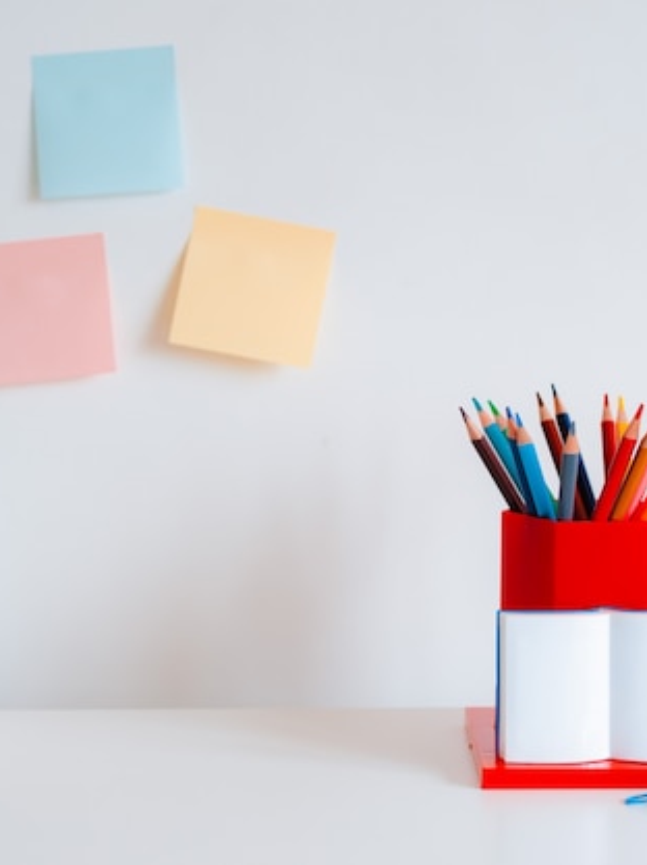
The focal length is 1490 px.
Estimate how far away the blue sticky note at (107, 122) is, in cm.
116.5
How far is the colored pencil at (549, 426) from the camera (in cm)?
100.7
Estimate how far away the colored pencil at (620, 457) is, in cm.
95.9
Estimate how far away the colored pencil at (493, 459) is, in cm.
99.8
